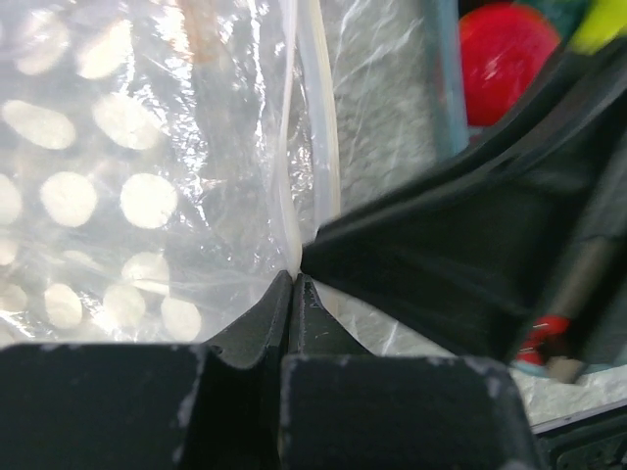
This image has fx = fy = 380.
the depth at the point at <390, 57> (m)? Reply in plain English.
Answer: The point at <390, 57> has a depth from the camera of 0.285m.
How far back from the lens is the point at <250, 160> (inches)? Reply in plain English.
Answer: The distance from the camera to the point at <250, 160> is 10.5in.
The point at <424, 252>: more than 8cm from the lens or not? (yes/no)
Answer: Yes
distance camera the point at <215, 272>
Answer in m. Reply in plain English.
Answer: Along the camera's viewing axis, the point at <215, 272> is 0.274m out.
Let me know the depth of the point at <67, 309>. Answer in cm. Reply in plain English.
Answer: From the viewpoint of this photo, the point at <67, 309> is 24.7cm away.
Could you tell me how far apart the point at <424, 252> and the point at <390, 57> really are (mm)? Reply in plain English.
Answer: The vector from the point at <424, 252> to the point at <390, 57> has a length of 211mm.
